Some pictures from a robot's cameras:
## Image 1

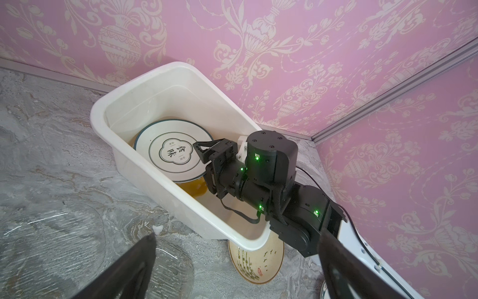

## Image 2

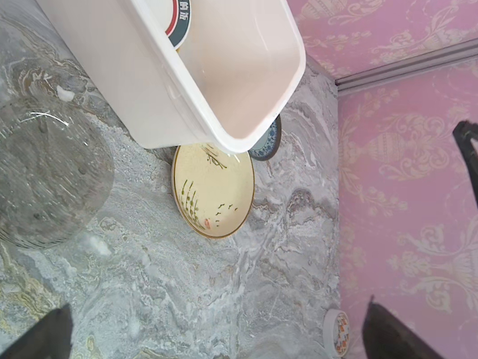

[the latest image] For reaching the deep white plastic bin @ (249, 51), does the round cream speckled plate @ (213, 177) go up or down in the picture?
Up
